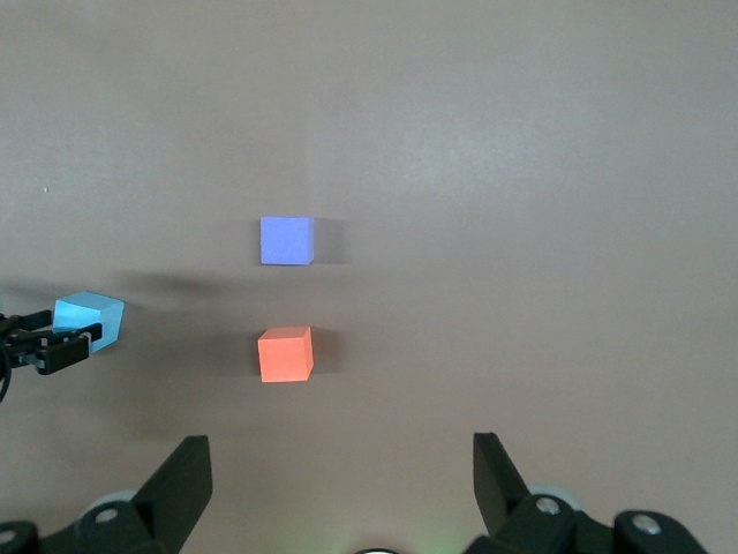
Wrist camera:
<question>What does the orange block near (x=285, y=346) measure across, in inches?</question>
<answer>2.7 in.</answer>
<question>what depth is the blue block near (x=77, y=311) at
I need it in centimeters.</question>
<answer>58.7 cm.</answer>
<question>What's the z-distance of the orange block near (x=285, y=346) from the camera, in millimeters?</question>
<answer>600 mm.</answer>
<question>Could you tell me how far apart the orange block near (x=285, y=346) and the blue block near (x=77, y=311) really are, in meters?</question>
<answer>0.279 m.</answer>
